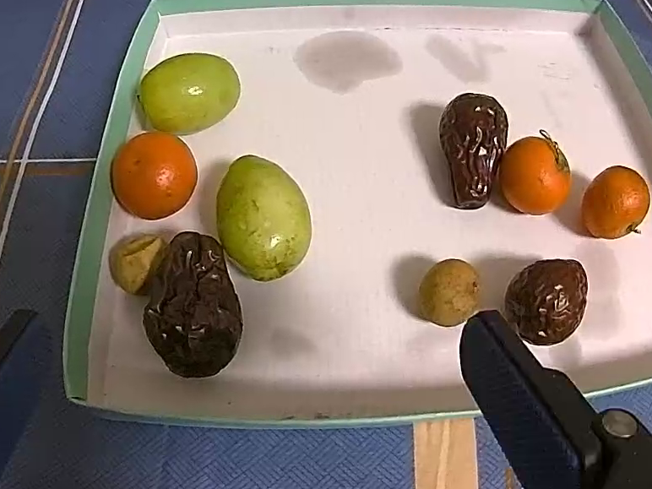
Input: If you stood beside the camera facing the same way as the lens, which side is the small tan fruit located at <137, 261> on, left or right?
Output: left
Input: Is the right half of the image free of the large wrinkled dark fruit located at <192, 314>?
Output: yes
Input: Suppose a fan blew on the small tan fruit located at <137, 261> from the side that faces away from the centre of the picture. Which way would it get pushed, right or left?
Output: right
